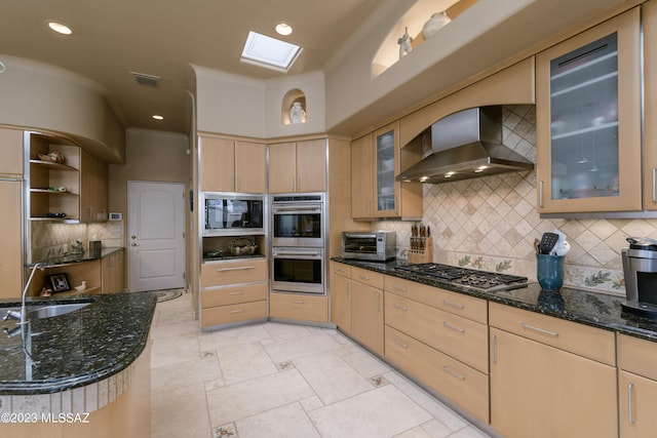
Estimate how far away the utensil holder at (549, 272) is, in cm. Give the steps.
Opposite edges: (550, 255), (550, 291)
Real span ≈ 22.2 cm
Apparent span = 291 − 255 = 36 px
Focal length ≈ 290 px
Depth = focal length × real span / apparent span = 290 × 22.2 / 36 = 178.8 cm
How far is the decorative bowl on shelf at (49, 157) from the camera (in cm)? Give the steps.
Opposite edges: (38, 157), (64, 157)
Real span ≈ 31.9 cm
Apparent span = 64 − 38 = 26 px
Depth = focal length × real span / apparent span = 290 × 31.9 / 26 = 355.8 cm
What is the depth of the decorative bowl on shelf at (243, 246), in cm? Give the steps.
Opposite edges: (229, 247), (257, 245)
Real span ≈ 37.7 cm
Apparent span = √((257 − 229)² + (247 − 245)²) = 28 px
Depth = focal length × real span / apparent span = 290 × 37.7 / 28 = 390.5 cm
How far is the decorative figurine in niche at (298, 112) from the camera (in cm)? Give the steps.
Opposite edges: (297, 101), (297, 123)
Real span ≈ 26.9 cm
Apparent span = 123 − 101 = 22 px
Depth = focal length × real span / apparent span = 290 × 26.9 / 22 = 354.6 cm
